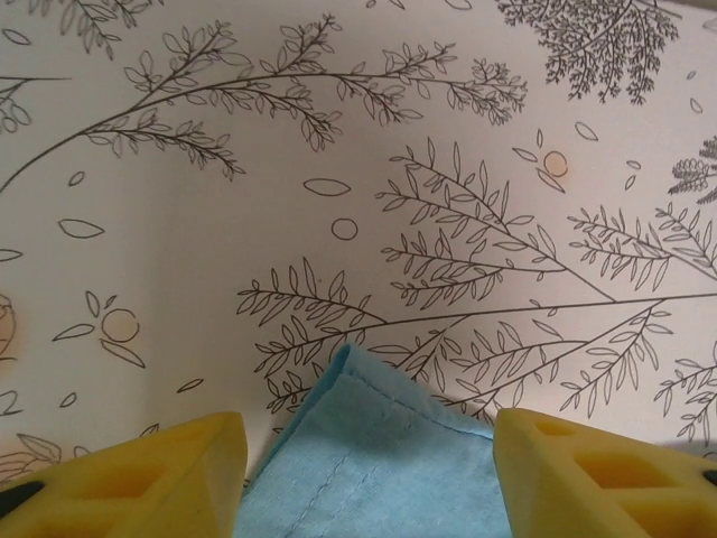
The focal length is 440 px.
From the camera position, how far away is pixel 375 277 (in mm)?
108

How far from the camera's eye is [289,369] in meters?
0.10

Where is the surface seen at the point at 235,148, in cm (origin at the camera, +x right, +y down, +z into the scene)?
(-3.0, -2.9, 10.3)

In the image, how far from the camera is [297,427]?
0.337 ft

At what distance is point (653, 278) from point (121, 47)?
151 mm

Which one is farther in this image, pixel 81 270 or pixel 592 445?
pixel 81 270

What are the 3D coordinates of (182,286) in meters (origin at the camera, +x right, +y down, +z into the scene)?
(-0.041, 0.004, 0.099)

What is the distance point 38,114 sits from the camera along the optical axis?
9.5cm

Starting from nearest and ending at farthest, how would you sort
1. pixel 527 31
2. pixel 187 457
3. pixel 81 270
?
pixel 187 457
pixel 81 270
pixel 527 31

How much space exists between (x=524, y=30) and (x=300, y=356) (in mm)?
107

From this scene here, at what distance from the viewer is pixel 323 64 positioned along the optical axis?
0.356 ft

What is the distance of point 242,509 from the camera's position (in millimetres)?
99

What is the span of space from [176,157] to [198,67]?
22 millimetres

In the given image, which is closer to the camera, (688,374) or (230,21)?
(230,21)

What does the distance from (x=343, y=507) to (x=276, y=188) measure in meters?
0.08

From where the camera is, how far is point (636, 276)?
123 millimetres

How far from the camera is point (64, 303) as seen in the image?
94mm
